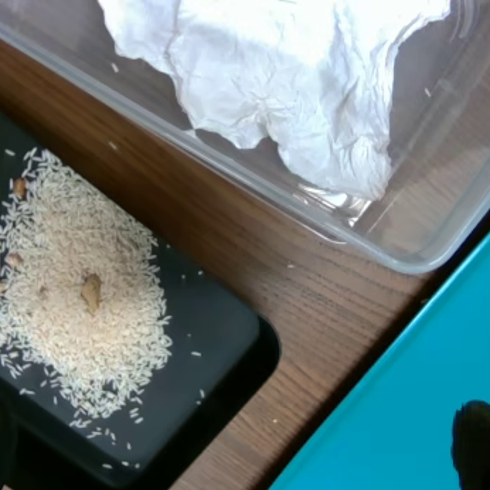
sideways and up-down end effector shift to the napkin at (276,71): right by 0.023 m, up by 0.052 m
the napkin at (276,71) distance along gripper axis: 0.217 m
